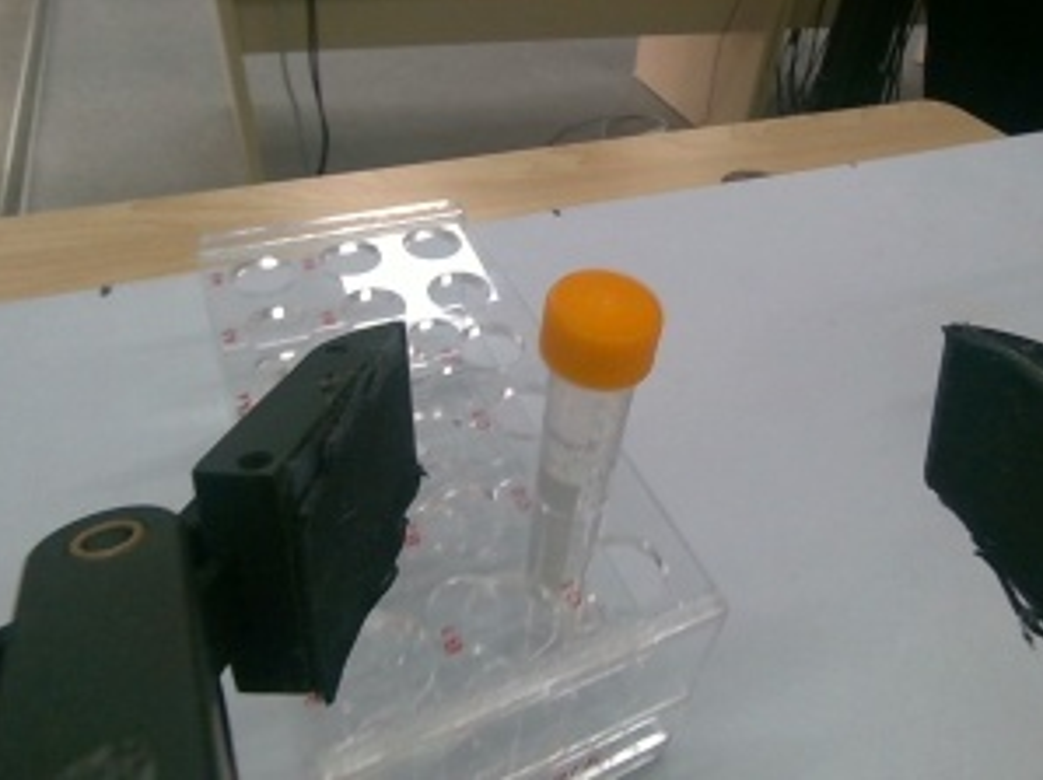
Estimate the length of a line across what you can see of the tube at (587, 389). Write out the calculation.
True span ≈ 6.2 cm
Edges: (547, 594), (611, 272)
Span in pixels = √((611 - 547)² + (594 - 272)²) = 328 px
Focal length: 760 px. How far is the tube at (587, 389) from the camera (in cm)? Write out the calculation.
Distance from the camera = focal length × true span / span in pixels = 760 × 6.2 / 328 = 14.4 cm
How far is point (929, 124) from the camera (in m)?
0.564
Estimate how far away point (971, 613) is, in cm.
23.2
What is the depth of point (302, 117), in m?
1.841
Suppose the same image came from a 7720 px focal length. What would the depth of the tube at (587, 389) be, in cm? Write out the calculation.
Distance from the camera = focal length × true span / span in pixels = 7720 × 6.2 / 328 = 145.9 cm
